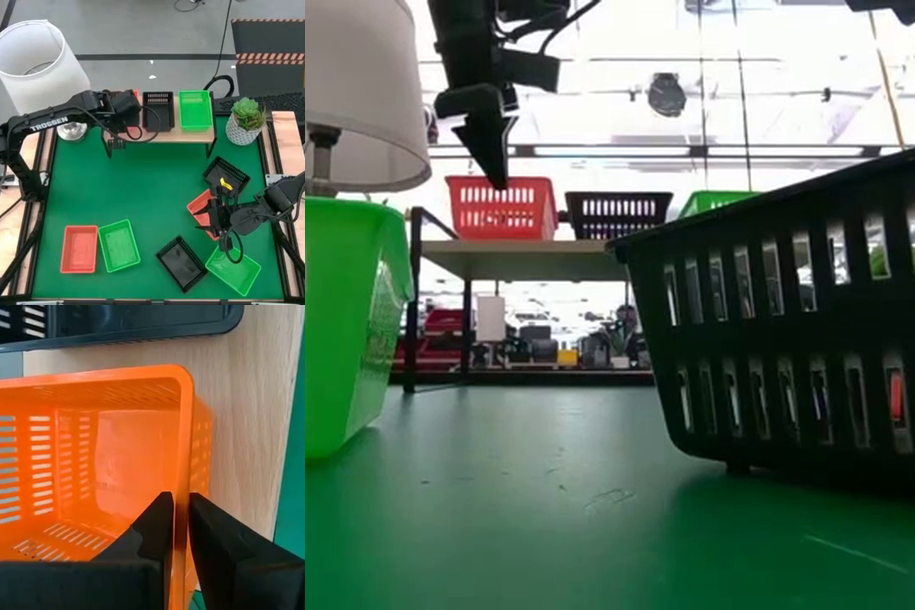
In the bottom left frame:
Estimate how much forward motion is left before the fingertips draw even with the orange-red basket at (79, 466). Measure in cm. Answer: I'd say 9.3 cm.
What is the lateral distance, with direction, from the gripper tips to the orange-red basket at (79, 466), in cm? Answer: From here, 6.8 cm left.
